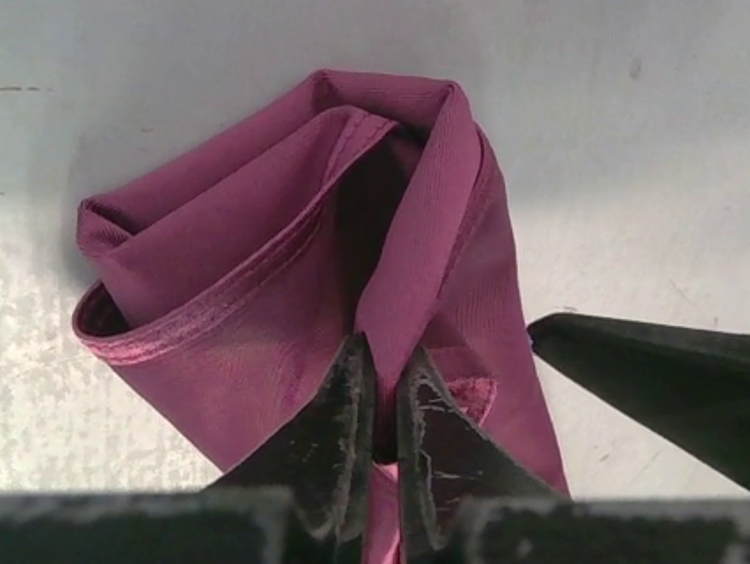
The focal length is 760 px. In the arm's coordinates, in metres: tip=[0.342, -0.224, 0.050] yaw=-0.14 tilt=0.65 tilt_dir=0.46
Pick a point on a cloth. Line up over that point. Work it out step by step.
Cloth: pixel (316, 230)
Spot straight below the gripper: (350, 317)
Error right in the picture ≈ -0.007 m
Error up in the picture ≈ 0.023 m
Picture right, in the arm's axes = (cos(yaw), sin(yaw)) = (cos(-0.14), sin(-0.14)) = (0.990, -0.140)
Picture up, in the arm's axes = (-sin(yaw), cos(yaw)) = (0.140, 0.990)
Move = error right × picture right + error up × picture up = -0.007 × (0.990, -0.140) + 0.023 × (0.140, 0.990) = (-0.004, 0.024) m
New position = tip + move = (0.342, -0.224) + (-0.004, 0.024) = (0.338, -0.200) m
Length of the move = √((-0.004)² + 0.024²) = 0.024 m
Already lined up (within 0.02 m)? 0.024 ≥ 0.02, so no
